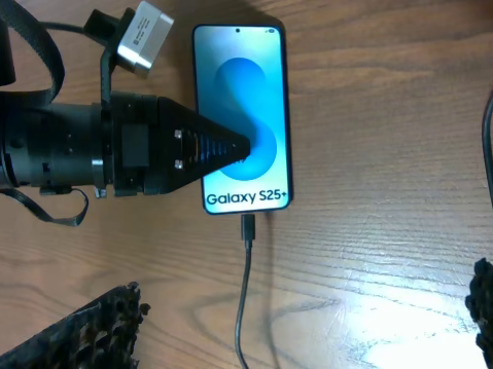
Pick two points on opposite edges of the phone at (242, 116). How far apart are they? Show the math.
Real size ≈ 15.8 cm
Edge pixels: (237, 26), (248, 211)
Apparent size = √((248 − 237)² + (211 − 26)²) = 185 px
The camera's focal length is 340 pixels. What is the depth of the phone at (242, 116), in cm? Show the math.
Depth = focal length × real size ÷ apparent size = 340 × 15.8 ÷ 185 = 29.0 cm
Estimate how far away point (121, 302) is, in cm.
8.9
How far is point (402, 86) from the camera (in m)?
0.245
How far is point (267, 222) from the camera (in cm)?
31.3
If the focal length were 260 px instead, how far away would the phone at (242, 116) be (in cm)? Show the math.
Depth = focal length × real size ÷ apparent size = 260 × 15.8 ÷ 185 = 22.2 cm
